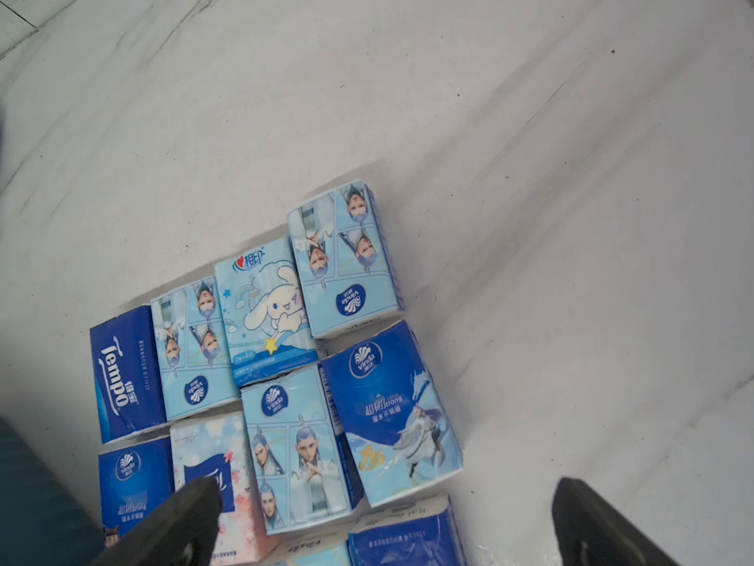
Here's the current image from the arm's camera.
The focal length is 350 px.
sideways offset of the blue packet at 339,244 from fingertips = 3 cm to the left.
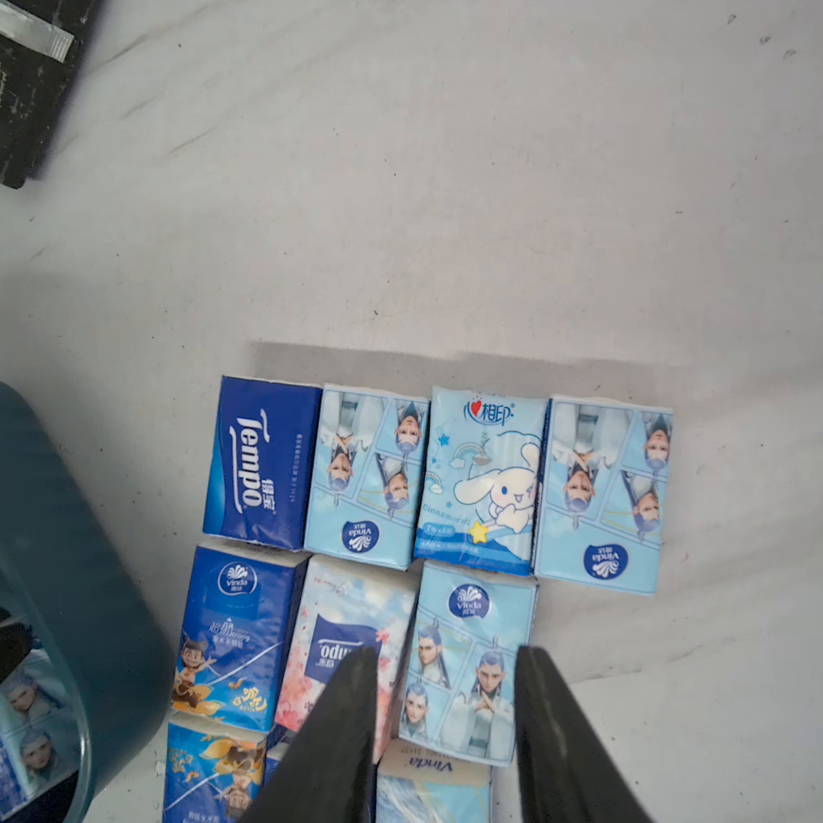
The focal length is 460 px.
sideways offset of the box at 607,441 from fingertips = 7 cm to the right.
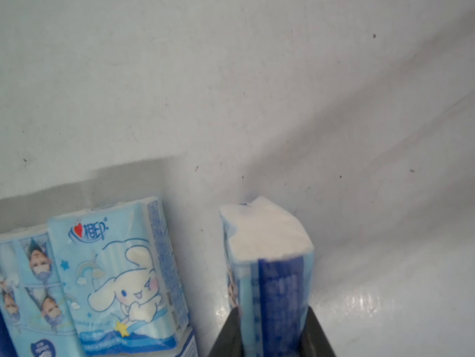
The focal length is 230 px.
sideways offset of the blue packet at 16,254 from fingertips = 14 cm to the left.
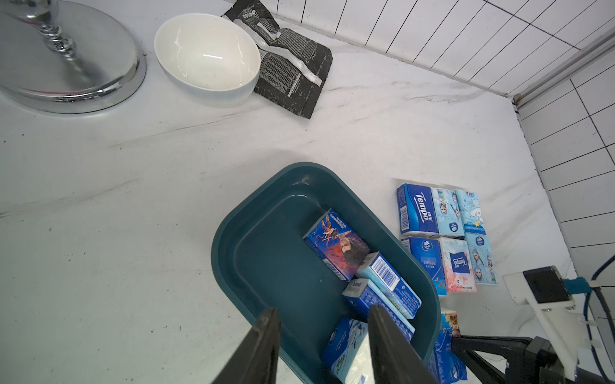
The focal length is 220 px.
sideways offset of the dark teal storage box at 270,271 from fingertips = 6 cm to the left.
